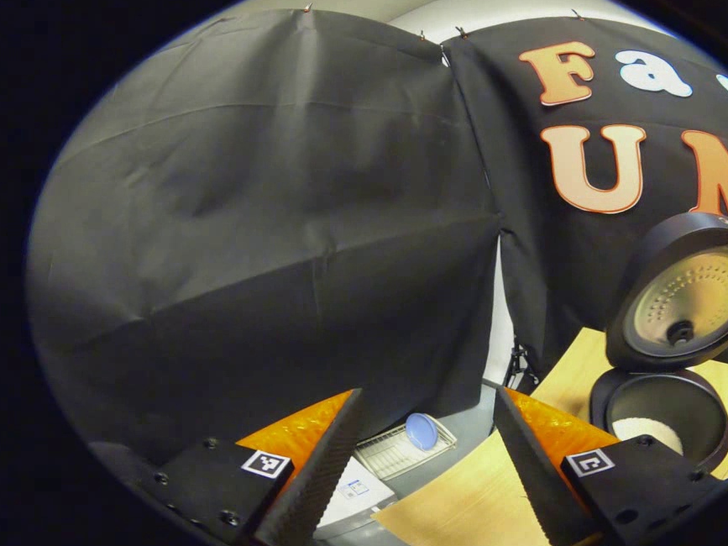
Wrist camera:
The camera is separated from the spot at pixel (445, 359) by 94.1 cm.
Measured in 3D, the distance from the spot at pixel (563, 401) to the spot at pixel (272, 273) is 62.7 cm.
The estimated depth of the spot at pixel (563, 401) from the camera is 35.7 cm.
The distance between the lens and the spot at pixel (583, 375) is 40.6 cm.
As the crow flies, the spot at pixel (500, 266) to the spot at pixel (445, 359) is 46.4 cm.
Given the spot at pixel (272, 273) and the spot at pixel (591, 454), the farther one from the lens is the spot at pixel (272, 273).
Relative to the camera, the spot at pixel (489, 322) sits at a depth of 103.5 cm.
